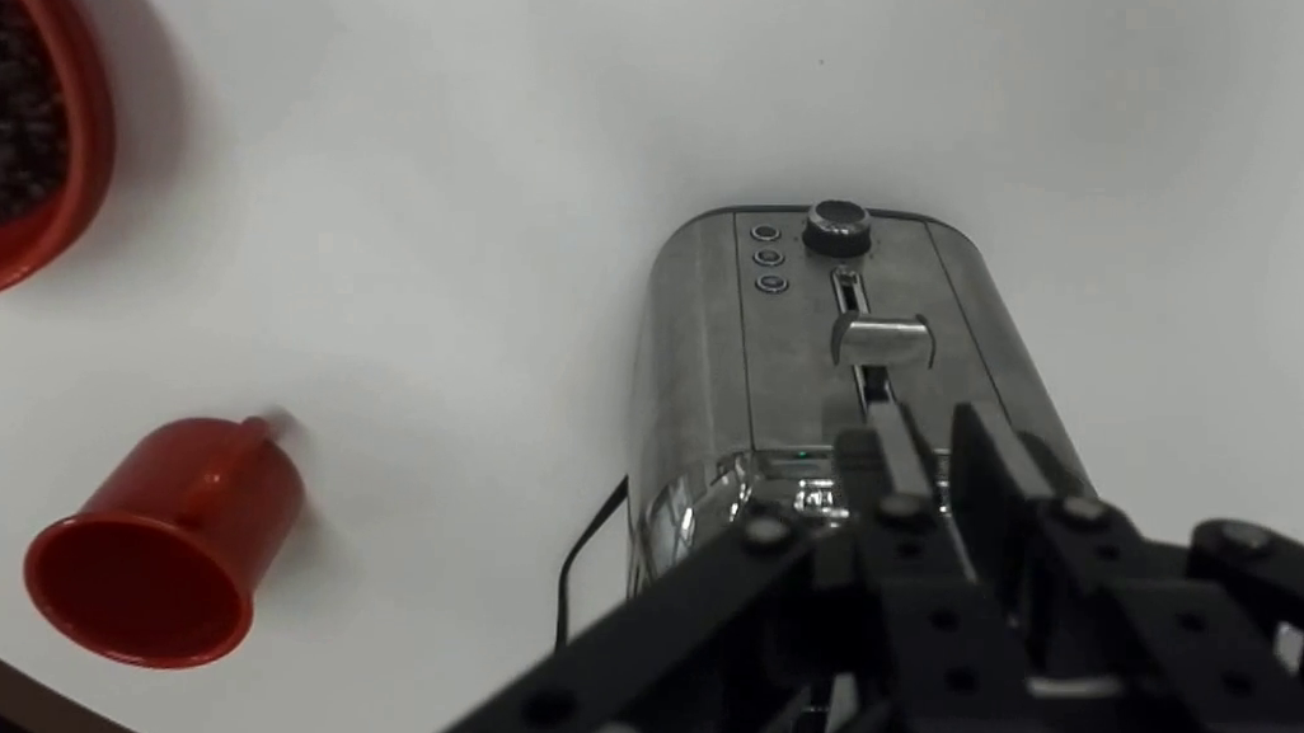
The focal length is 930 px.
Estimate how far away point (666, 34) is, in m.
0.38
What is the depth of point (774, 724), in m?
0.12
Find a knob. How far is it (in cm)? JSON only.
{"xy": [836, 220], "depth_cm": 37.7}
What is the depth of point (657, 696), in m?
0.09
